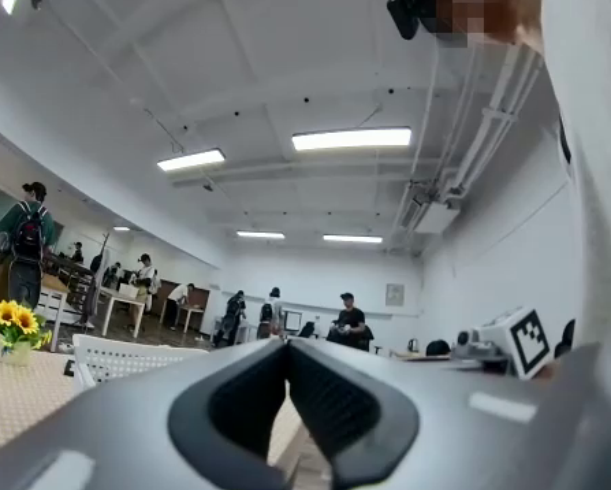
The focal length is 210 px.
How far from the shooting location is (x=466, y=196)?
9.847ft

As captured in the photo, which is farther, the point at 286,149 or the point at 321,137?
the point at 286,149

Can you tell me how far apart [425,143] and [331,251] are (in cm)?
342.6

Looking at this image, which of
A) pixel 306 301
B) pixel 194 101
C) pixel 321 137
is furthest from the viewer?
pixel 306 301

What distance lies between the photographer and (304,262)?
5430mm

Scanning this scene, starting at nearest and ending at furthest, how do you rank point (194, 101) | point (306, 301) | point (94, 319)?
point (194, 101)
point (94, 319)
point (306, 301)

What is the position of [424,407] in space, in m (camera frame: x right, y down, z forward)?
(0.036, 0.047, 0.048)

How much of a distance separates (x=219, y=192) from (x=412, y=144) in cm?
375.2

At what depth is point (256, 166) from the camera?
10.872ft

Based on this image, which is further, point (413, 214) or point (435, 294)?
point (435, 294)

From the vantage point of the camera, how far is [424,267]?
4873 millimetres

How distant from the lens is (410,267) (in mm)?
5113

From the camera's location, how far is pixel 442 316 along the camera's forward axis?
139.07 inches

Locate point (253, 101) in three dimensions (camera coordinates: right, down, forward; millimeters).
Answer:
(-656, -1919, 2349)

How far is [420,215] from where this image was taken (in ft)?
10.640

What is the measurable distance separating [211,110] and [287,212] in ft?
8.786

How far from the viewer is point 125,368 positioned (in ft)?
1.057

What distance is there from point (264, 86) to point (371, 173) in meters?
1.980

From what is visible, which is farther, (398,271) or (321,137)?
(398,271)

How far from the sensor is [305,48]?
1.690m

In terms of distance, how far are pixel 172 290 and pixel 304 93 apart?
5890 millimetres

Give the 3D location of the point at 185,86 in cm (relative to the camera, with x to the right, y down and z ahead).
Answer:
(-158.2, -216.1, 207.4)

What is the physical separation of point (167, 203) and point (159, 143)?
1.355 metres
